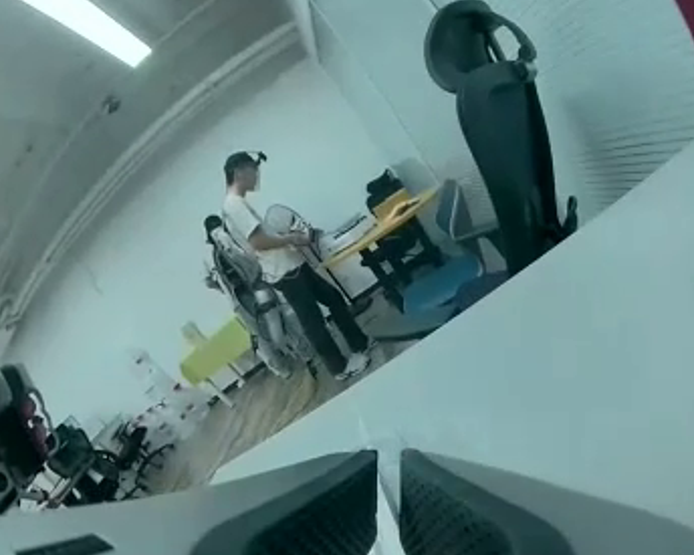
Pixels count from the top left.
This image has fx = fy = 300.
Which one is closer to the lens, point 273,430 or point 182,463, in this image? Answer in a sentence.
Of point 273,430 and point 182,463, the camera is closer to point 273,430.
How far are point 426,172 and point 182,463 from each other? Tell me briefly.
Straight-line distance, point 426,172 to point 182,463: 12.0 feet.
I'd like to know the distance between point 414,194 and point 360,321. Tell me briefly.
Going straight from point 414,194 to point 360,321 covers 4.6 feet.
How far away from the viewer does point 426,172 sit? Tell me briefly.
The z-distance from the camera to point 426,172 is 7.1 feet.
Pick the farther one: point 360,321 or point 489,313. Answer in a sentence.
Of the pair point 360,321 and point 489,313, the one farther out is point 360,321.
Measure how far point 489,313 and point 273,430 are from each other. Tell me briefly.
Going straight from point 489,313 to point 273,430 covers 7.7 feet.
Give the depth of point 414,194 relative to the camera. Answer in a sentence.
The distance from the camera to point 414,194 comes out to 9.7 feet.
